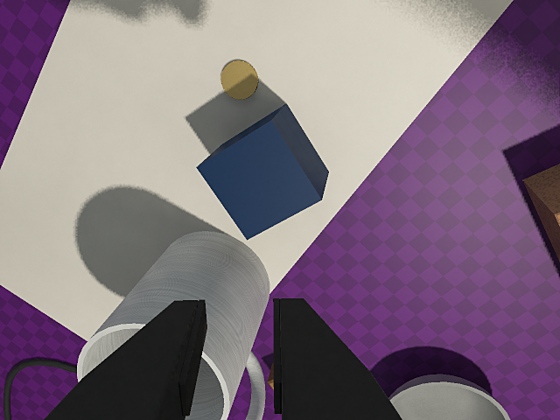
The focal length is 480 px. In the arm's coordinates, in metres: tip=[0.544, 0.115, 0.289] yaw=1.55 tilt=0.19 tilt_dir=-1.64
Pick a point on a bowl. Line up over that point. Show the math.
Bowl: pixel (445, 400)
Spot straight below the gripper: (313, 141)
Error right in the picture ≈ 0.102 m
Error up in the picture ≈ -0.194 m
Picture right, in the arm's axes = (cos(yaw), sin(yaw)) = (cos(1.55), sin(1.55)) = (0.021, 1.000)
Picture up, in the arm's axes = (-sin(yaw), cos(yaw)) = (-1.000, 0.021)
Move = error right * picture right + error up * picture up = 0.102 * (0.021, 1.000) + (-0.194) * (-1.000, 0.021) = (0.196, 0.098) m
Target = tip + move = (0.544, 0.115) + (0.196, 0.098) = (0.740, 0.213) m
Length of the move = sqrt(0.196^2 + 0.098^2) = 0.219 m
Lined up before moving (within 0.02 m)? 0.219 >= 0.02, so no
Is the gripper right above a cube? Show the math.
Cube: pixel (266, 173)
Spot straight below the gripper: (313, 141)
Error right in the picture ≈ -0.021 m
Error up in the picture ≈ -0.006 m
Picture right, in the arm's axes = (cos(yaw), sin(yaw)) = (cos(1.55), sin(1.55)) = (0.021, 1.000)
Picture up, in the arm's axes = (-sin(yaw), cos(yaw)) = (-1.000, 0.021)
Move = error right * picture right + error up * picture up = -0.021 * (0.021, 1.000) + (-0.006) * (-1.000, 0.021) = (0.006, -0.021) m
Target = tip + move = (0.544, 0.115) + (0.006, -0.021) = (0.550, 0.094) m
Length of the move = sqrt(0.006^2 + (-0.021)^2) = 0.022 m
Lined up (within 0.02 m)? 0.022 >= 0.02, so no
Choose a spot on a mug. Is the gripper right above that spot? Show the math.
Mug: pixel (228, 317)
Spot straight below the gripper: (313, 141)
Error right in the picture ≈ -0.039 m
Error up in the picture ≈ -0.085 m
Picture right, in the arm's axes = (cos(yaw), sin(yaw)) = (cos(1.55), sin(1.55)) = (0.021, 1.000)
Picture up, in the arm's axes = (-sin(yaw), cos(yaw)) = (-1.000, 0.021)
Move = error right * picture right + error up * picture up = -0.039 * (0.021, 1.000) + (-0.085) * (-1.000, 0.021) = (0.084, -0.041) m
Target = tip + move = (0.544, 0.115) + (0.084, -0.041) = (0.628, 0.074) m
Length of the move = sqrt(0.084^2 + (-0.041)^2) = 0.093 m
Lined up (within 0.02 m)? 0.093 >= 0.02, so no
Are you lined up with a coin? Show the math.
Coin: pixel (239, 80)
Spot straight below the gripper: (313, 141)
Error right in the picture ≈ -0.047 m
Error up in the picture ≈ 0.037 m
Picture right, in the arm's axes = (cos(yaw), sin(yaw)) = (cos(1.55), sin(1.55)) = (0.021, 1.000)
Picture up, in the arm's axes = (-sin(yaw), cos(yaw)) = (-1.000, 0.021)
Move = error right * picture right + error up * picture up = -0.047 * (0.021, 1.000) + 0.037 * (-1.000, 0.021) = (-0.038, -0.046) m
Target = tip + move = (0.544, 0.115) + (-0.038, -0.046) = (0.506, 0.069) m
Length of the move = sqrt((-0.038)^2 + (-0.046)^2) = 0.060 m
Lined up (within 0.02 m)? 0.060 >= 0.02, so no
